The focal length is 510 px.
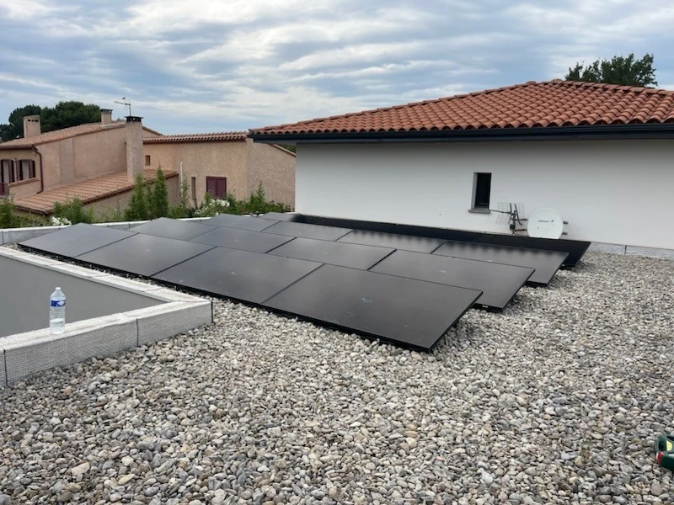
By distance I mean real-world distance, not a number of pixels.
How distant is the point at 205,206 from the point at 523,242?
11.1 metres

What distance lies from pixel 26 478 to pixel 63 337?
1.43m

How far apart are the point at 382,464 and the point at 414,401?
2.57 ft

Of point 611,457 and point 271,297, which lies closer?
point 611,457

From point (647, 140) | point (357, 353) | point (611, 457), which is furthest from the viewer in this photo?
point (647, 140)

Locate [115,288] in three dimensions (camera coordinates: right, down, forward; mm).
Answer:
(-2698, 437, 6223)

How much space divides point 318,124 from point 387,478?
12006mm

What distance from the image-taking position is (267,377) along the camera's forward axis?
396cm

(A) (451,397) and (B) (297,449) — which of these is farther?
(A) (451,397)

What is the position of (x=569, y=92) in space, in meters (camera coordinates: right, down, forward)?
(5.95, -4.10, 13.03)

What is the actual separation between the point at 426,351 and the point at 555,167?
7379 millimetres

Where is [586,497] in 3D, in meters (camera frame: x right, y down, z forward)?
(1.32, 1.30, 2.71)

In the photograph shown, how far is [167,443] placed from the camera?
305 centimetres

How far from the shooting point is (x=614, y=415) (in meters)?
3.52

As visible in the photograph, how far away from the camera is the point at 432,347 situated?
439 cm

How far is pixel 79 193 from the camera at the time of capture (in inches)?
991

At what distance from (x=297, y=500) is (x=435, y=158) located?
1002 centimetres

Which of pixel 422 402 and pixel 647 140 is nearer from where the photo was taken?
pixel 422 402

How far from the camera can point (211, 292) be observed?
6102mm

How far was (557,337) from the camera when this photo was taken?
16.5 ft

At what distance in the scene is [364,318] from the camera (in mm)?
4969

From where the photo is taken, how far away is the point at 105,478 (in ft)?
8.98

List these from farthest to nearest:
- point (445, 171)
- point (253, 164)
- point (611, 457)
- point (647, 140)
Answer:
point (253, 164) > point (445, 171) > point (647, 140) > point (611, 457)
